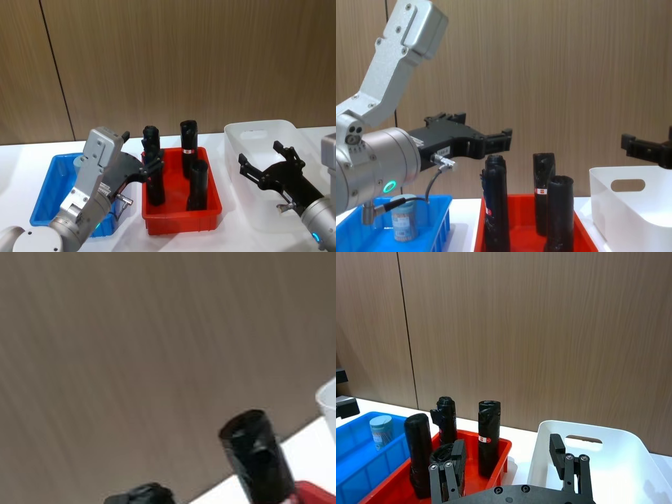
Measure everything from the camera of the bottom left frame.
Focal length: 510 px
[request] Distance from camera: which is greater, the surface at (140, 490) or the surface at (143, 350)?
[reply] The surface at (143, 350)
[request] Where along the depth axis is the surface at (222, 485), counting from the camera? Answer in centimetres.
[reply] 63.8 cm
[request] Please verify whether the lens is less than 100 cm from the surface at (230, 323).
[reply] Yes
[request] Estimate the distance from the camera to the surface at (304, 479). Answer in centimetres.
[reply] 59.0 cm
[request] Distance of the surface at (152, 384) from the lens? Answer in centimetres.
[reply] 57.3 cm
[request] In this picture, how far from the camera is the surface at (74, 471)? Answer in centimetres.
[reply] 55.2 cm
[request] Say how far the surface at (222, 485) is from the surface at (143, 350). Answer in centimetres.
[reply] 20.3 cm
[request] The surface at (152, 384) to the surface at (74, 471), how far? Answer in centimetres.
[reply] 12.3 cm
